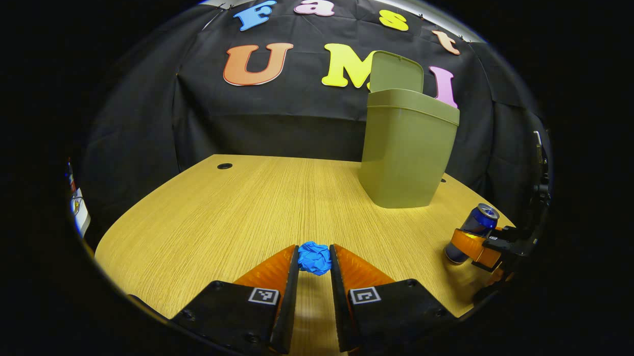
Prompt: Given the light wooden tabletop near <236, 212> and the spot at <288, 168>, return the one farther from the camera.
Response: spot at <288, 168>

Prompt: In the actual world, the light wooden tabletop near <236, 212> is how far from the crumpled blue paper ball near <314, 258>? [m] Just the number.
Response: 0.206

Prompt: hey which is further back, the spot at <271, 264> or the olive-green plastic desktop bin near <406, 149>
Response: olive-green plastic desktop bin near <406, 149>

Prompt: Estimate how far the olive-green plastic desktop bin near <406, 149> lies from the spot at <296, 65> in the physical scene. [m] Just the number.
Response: 0.582

